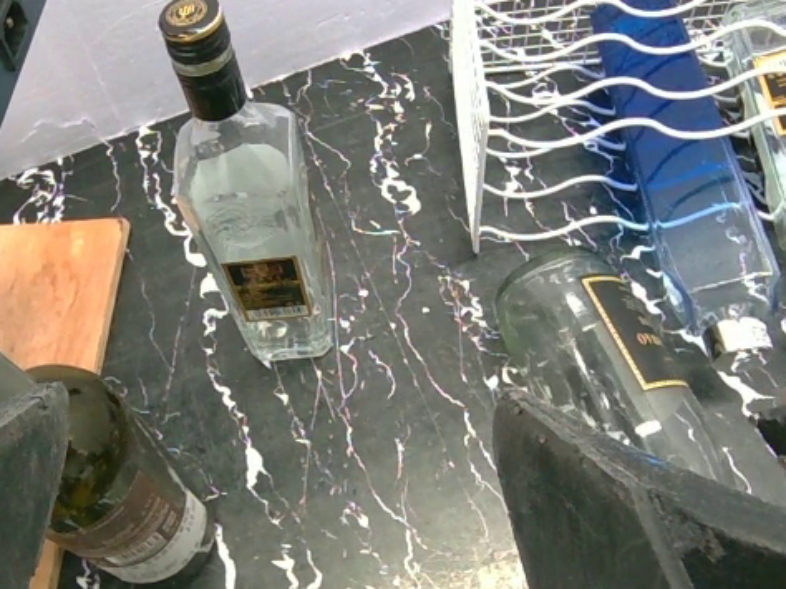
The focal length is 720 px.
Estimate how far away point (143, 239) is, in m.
0.61
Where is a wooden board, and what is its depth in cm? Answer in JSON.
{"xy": [35, 274], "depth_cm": 59.6}
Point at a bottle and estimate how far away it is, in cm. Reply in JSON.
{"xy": [241, 166], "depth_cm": 36.2}
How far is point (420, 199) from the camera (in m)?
0.58
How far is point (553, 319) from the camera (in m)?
0.43
